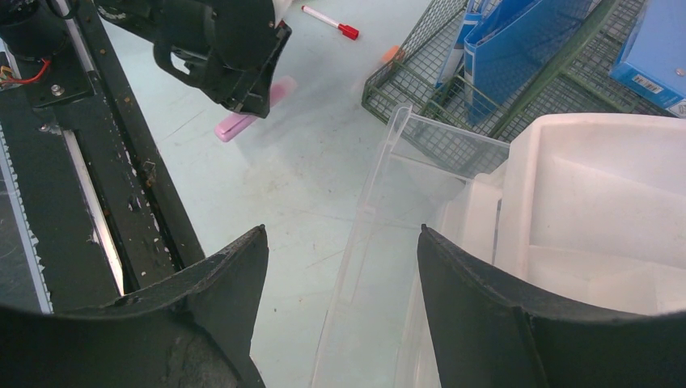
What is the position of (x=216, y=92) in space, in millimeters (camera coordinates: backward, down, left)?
(-331, -97, 123)

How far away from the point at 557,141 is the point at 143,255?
0.42 metres

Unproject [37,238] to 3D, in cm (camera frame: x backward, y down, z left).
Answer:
(-37.8, 4.9, 33.8)

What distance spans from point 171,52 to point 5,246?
11.98 inches

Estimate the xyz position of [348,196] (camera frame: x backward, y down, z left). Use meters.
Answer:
(-0.450, 0.003, -0.003)

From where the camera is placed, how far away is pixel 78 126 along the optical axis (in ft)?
1.45

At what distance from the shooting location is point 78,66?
18.39 inches

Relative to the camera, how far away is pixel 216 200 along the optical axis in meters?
0.43

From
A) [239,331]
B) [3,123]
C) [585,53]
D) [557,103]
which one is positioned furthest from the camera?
[585,53]

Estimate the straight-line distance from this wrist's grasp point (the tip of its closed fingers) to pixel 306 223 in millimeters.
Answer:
284

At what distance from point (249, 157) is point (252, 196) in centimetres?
5.7

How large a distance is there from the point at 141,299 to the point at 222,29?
186mm

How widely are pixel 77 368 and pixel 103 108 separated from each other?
51.6 centimetres

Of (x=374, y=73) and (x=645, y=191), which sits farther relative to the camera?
(x=374, y=73)

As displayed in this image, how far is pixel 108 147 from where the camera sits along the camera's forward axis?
1.426 feet

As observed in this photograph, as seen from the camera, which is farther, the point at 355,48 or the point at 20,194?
the point at 355,48

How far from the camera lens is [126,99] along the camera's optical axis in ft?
1.55

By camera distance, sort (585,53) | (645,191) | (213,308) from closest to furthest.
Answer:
(213,308) < (645,191) < (585,53)

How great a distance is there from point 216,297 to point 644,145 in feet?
0.92

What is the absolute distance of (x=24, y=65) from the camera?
45.6 cm

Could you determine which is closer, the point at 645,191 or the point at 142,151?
the point at 645,191

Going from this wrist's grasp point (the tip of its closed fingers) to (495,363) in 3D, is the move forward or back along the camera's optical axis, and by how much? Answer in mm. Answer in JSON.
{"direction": "back", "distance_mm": 76}

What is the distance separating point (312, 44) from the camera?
0.55 m

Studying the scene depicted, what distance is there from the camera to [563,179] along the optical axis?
0.828 feet

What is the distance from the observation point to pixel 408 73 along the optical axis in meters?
0.54

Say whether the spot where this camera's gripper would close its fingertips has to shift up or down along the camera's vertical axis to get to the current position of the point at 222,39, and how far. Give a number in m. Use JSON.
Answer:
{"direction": "up", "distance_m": 0.112}

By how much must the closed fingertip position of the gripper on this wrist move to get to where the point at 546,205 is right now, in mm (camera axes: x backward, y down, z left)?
(-92, -9, -141)
